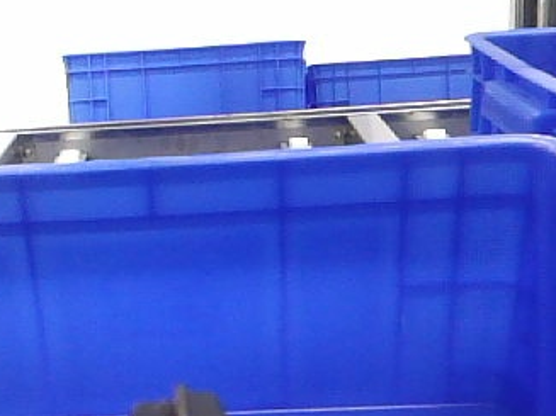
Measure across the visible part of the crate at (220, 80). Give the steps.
Physical size ≈ 42.3 cm
Edges: (68, 89), (302, 74)
Size in pixels = √((302 − 68)² + (89 − 74)²) = 234 px
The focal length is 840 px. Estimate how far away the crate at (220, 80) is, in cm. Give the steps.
Distance = focal length × physical size ÷ size in pixels = 840 × 42.3 ÷ 234 = 151.8 cm
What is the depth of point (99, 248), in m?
0.46
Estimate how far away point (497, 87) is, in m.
0.65
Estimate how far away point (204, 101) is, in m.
1.52
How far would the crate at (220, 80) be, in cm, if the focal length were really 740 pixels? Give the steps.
Distance = focal length × physical size ÷ size in pixels = 740 × 42.3 ÷ 234 = 133.8 cm
